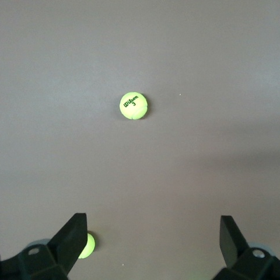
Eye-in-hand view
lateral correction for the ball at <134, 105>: left
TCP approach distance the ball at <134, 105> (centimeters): 39
